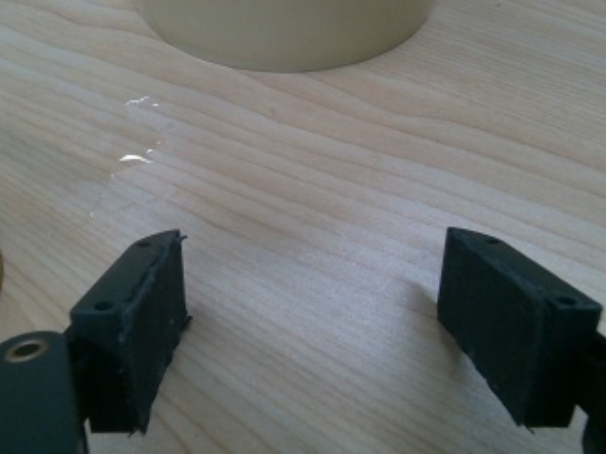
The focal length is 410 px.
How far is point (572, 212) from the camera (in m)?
0.121
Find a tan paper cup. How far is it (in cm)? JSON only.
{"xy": [262, 34], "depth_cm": 14.1}
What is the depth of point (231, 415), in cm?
9.4
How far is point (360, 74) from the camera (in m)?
0.151
